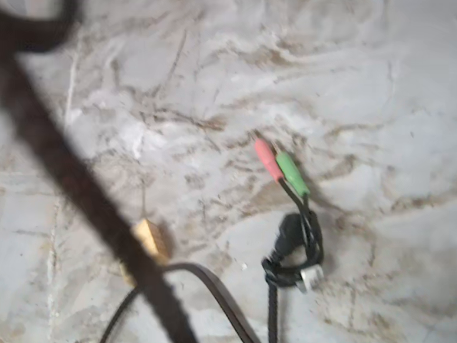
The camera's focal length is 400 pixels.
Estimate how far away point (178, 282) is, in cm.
24.9
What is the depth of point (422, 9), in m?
0.238
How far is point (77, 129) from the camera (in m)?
0.382
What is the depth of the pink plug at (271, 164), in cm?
25.5
